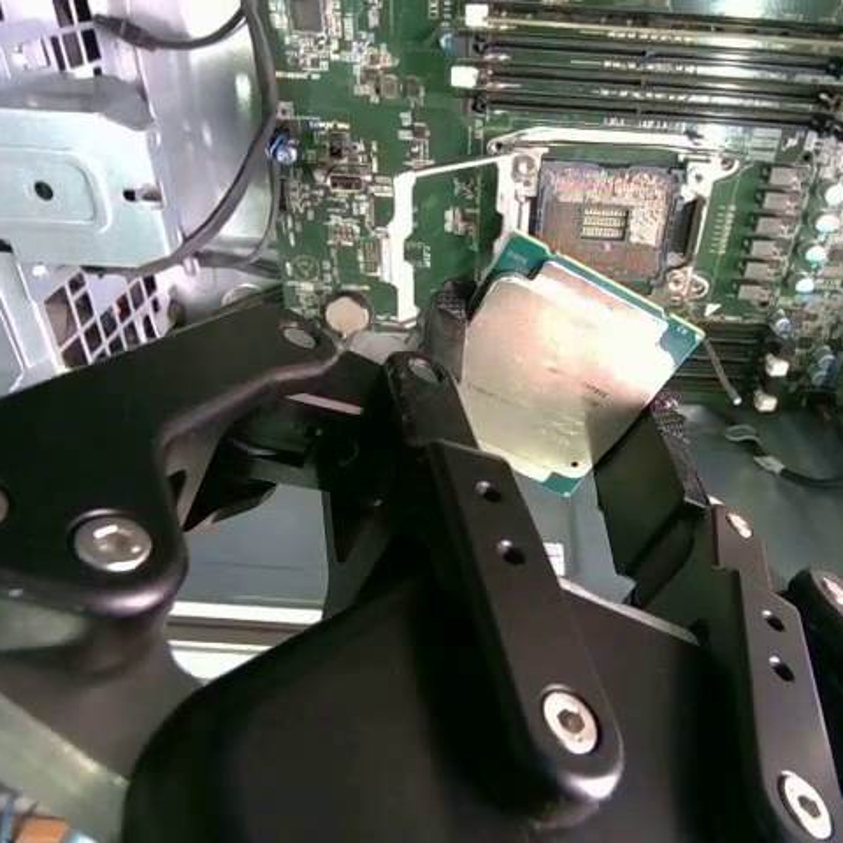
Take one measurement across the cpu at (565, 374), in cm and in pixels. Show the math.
Physical size ≈ 4.3 cm
Edges: (467, 316), (637, 416)
Apparent size = √((637 − 467)² + (416 − 316)²) = 197 px
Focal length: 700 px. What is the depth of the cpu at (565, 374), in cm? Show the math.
Depth = focal length × physical size / apparent size = 700 × 4.3 / 197 = 15.3 cm
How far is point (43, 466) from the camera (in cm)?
6.5
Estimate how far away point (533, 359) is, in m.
0.143
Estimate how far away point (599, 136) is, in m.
0.278
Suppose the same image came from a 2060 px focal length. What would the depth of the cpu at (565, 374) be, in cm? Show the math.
Depth = focal length × physical size / apparent size = 2060 × 4.3 / 197 = 45.0 cm
